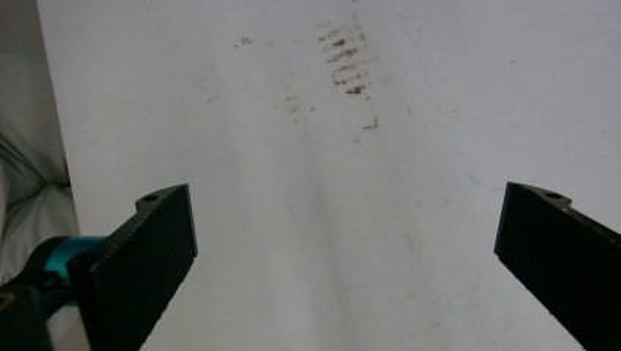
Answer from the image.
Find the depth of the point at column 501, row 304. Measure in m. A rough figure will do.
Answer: 0.24 metres, roughly.
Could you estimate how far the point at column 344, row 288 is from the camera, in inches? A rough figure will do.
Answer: 9 inches, roughly.
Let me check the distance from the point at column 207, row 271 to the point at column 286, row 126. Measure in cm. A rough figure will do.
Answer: It comes to 13 centimetres.
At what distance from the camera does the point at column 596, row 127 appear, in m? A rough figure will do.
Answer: It's 0.27 metres away.
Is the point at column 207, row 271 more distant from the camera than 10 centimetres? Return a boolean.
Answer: True
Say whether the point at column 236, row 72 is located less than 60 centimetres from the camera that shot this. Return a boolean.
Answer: True
